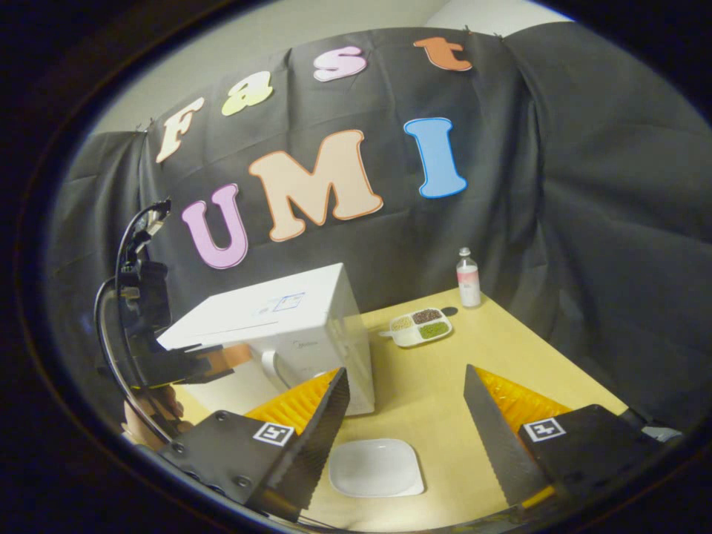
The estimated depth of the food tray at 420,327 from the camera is 23.1 in.
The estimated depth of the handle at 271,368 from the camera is 11.2 in.
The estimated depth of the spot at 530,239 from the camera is 26.8 in.
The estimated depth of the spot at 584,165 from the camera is 14.7 in.
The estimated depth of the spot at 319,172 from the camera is 25.0 in.
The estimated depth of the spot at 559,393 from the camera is 9.1 in.
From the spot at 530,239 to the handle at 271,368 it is 35.0 in.
